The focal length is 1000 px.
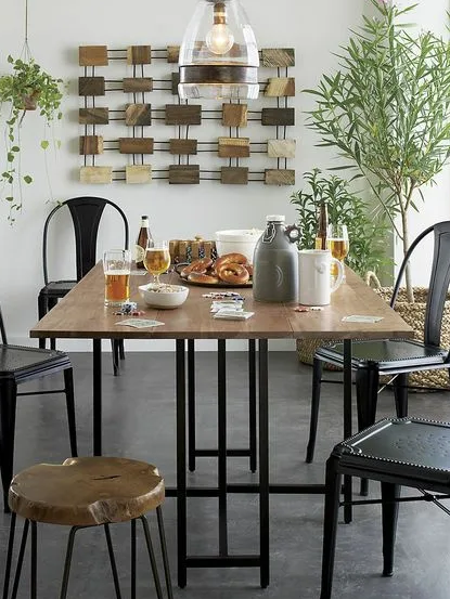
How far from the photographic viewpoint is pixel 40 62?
6.72m

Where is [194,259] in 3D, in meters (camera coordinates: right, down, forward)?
(-0.13, -0.17, 4.18)

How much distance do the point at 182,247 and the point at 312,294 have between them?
4.01 ft

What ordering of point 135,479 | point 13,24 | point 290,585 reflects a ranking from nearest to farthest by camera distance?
point 135,479, point 290,585, point 13,24

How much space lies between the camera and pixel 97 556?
3258 mm

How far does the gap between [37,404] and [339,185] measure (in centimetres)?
243

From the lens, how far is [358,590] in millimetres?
3003

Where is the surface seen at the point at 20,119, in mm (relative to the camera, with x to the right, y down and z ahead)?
(-1371, -1204, 6705)

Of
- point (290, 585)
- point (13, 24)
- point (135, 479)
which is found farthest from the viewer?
point (13, 24)

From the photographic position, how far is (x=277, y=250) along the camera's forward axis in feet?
10.3

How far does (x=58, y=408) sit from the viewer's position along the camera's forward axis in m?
5.27

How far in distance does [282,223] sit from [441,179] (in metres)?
3.43

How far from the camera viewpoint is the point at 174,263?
14.4 feet

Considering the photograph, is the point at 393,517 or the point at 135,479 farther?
the point at 393,517

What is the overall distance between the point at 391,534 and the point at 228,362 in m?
3.55

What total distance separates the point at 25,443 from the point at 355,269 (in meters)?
2.45

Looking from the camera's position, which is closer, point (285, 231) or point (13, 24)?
point (285, 231)

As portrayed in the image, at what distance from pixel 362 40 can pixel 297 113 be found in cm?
79

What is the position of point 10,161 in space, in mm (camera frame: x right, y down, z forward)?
(-1427, -915, 6661)

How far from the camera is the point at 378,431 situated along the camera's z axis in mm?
2858

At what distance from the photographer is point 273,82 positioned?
21.9ft

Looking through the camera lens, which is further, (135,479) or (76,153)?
(76,153)

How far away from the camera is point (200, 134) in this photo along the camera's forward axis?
6.79 metres
